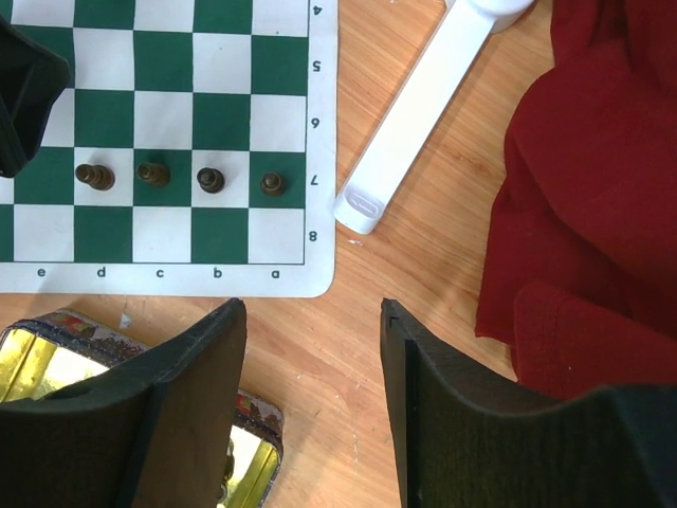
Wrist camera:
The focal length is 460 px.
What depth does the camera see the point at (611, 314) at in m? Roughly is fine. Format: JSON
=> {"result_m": 0.17}
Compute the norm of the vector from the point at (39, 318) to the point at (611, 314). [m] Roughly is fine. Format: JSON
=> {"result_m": 0.28}
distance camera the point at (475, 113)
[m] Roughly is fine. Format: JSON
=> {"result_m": 0.31}
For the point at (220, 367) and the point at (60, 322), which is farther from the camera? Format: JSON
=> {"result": "point at (60, 322)"}
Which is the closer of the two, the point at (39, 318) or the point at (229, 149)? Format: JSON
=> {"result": "point at (39, 318)"}
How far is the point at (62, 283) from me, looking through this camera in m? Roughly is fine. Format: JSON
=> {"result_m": 0.29}
